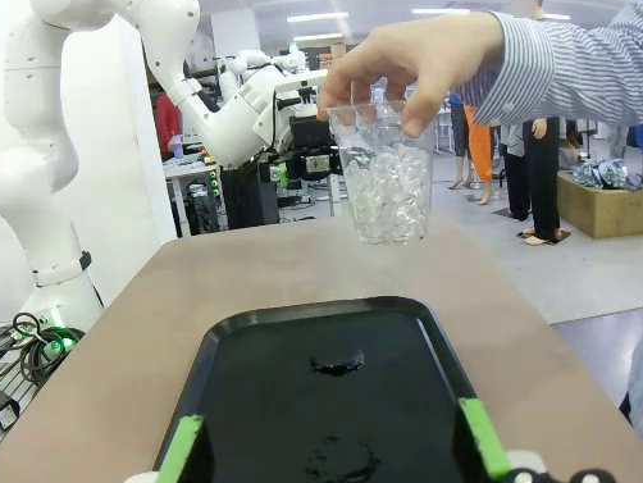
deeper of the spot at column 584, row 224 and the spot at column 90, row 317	the spot at column 584, row 224
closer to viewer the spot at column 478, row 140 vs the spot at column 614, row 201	the spot at column 614, row 201
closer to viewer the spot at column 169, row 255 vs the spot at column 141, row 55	the spot at column 169, row 255
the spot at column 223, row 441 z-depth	0.3 meters
